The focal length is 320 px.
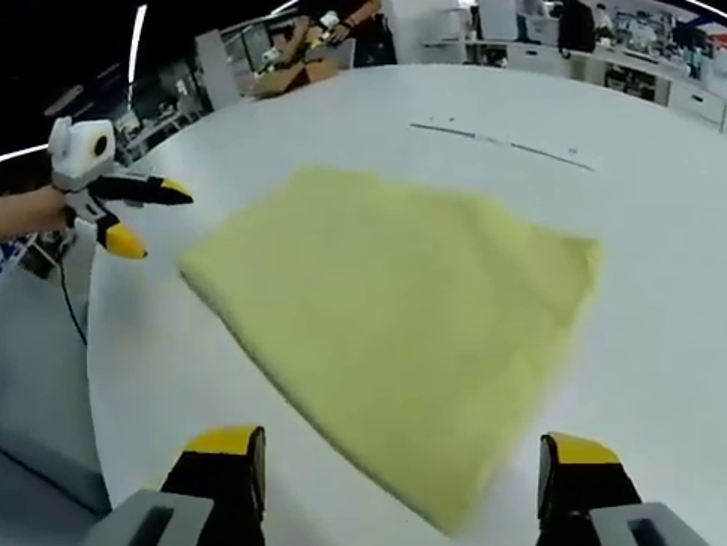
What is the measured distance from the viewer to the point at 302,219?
31.5 cm

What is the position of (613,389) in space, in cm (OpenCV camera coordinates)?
(13.9, 6.5, 12.9)

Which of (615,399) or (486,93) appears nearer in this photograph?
(615,399)

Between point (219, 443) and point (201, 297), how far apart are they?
0.213 meters

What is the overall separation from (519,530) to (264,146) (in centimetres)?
65.7

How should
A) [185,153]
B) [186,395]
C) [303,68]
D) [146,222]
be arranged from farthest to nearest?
[303,68] > [185,153] > [146,222] > [186,395]

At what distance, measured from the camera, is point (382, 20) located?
1.280 meters

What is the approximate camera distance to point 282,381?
0.614 feet

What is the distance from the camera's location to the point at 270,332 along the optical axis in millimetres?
218

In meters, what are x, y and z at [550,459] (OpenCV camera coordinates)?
(0.056, 0.057, 0.072)

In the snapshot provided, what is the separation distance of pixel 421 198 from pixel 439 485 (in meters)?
0.246

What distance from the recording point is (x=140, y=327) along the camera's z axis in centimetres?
26.9

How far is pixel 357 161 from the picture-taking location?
402 mm

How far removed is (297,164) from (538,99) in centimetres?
46.8

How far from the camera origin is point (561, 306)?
174 millimetres

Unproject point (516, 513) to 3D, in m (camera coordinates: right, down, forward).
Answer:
(0.066, 0.109, 0.100)

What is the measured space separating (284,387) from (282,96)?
44.48 inches

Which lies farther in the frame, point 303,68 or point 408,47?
point 408,47

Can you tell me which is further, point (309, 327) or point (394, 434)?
point (309, 327)

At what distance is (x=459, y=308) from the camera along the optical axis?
0.193m

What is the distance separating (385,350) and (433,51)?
2891 mm

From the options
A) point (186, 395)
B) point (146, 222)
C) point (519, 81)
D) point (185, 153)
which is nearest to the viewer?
point (186, 395)

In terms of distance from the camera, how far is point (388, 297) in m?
0.215
